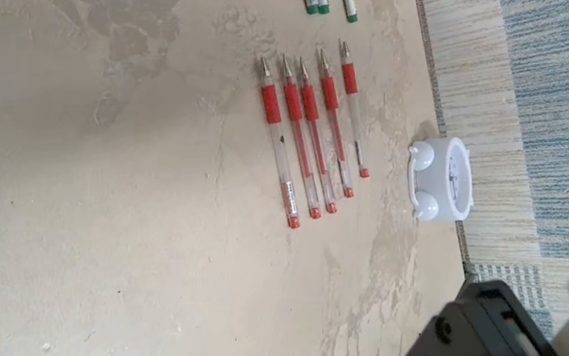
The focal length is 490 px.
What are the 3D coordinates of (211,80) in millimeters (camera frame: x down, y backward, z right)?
(-67, -354, -53)

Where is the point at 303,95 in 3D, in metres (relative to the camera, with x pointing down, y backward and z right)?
(-0.072, -0.443, 0.017)

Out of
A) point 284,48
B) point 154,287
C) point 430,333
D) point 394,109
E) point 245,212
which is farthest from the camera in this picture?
point 394,109

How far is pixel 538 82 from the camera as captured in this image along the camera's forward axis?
2.146ft

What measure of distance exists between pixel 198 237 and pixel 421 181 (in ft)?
1.202

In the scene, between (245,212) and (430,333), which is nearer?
(430,333)

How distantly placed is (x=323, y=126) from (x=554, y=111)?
1.254 feet

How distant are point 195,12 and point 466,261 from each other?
605 mm

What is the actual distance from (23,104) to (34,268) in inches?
3.02

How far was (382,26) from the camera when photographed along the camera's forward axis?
575mm

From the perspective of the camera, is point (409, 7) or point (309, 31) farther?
point (409, 7)

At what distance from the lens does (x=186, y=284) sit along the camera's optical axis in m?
0.328

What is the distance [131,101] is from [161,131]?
0.027 meters

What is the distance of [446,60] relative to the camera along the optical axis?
0.718m

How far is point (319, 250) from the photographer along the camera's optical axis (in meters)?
0.448

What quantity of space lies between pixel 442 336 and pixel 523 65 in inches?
23.05

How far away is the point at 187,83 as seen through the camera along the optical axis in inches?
13.27

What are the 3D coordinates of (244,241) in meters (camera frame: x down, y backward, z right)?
(0.042, -0.374, -0.030)

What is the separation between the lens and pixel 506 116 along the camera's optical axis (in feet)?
2.266

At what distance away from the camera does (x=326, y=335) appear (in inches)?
17.77

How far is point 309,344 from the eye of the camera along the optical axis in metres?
0.431

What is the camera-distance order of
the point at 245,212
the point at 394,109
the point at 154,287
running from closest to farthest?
the point at 154,287 < the point at 245,212 < the point at 394,109

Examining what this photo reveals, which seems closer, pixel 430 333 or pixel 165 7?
pixel 430 333
